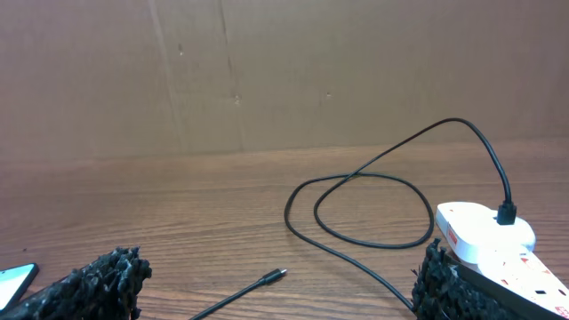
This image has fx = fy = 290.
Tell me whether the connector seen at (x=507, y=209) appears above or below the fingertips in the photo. The connector seen at (x=507, y=209) appears above the fingertips in the photo.
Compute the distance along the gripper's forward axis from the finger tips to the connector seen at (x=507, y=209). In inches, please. The fingertips would draw level with the connector seen at (x=507, y=209) after a forward move of 6.5 in.
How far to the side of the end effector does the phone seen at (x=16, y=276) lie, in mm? The left-right offset of the phone seen at (x=16, y=276) with respect to the end effector is 329 mm to the left.
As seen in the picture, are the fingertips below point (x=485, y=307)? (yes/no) No.
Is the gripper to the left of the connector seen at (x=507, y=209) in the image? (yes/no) Yes.
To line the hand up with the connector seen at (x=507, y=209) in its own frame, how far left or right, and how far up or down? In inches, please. The sideways and vertical offset from the gripper's axis to the connector seen at (x=507, y=209) is 8.7 in to the right and 3.6 in down.
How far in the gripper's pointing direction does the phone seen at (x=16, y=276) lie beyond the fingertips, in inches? The along-axis distance from the fingertips to the phone seen at (x=16, y=276) works out to 7.3 in.
